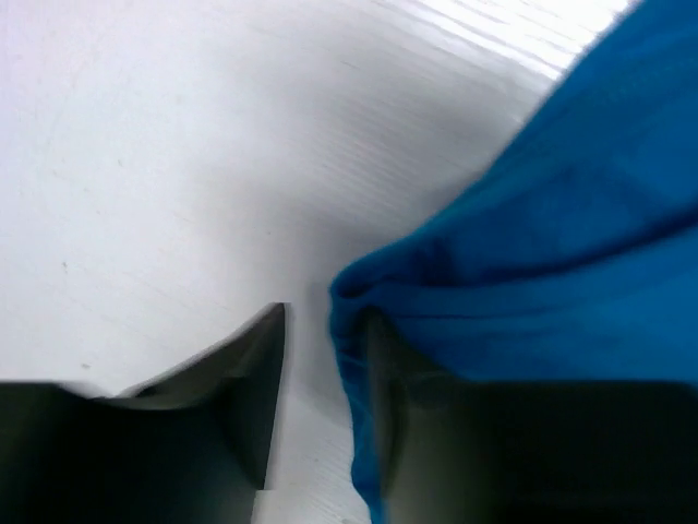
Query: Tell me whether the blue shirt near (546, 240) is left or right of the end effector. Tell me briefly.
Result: Right, I think.
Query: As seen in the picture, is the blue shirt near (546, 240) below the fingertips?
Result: No.
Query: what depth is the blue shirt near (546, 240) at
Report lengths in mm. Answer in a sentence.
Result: The depth is 137 millimetres.
